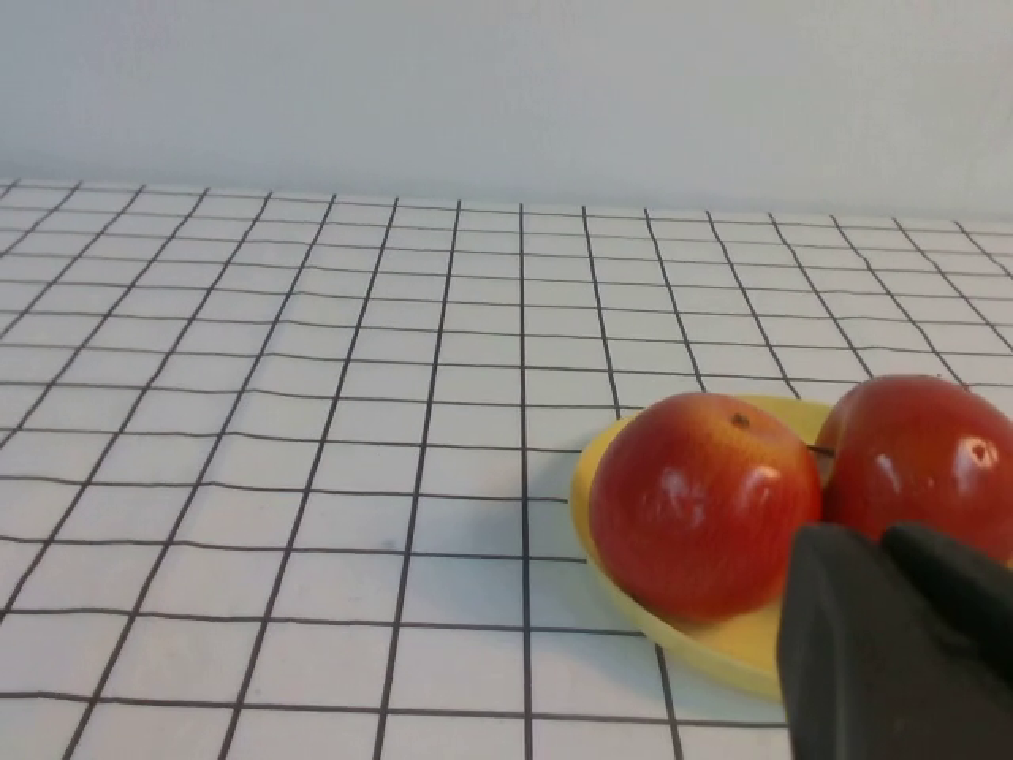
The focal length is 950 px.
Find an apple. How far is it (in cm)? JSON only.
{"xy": [705, 486], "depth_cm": 31.7}
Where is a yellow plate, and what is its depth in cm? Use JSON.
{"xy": [733, 649], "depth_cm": 34.4}
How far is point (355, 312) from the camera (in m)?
0.579
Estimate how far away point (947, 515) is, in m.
0.327
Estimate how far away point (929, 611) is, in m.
0.090
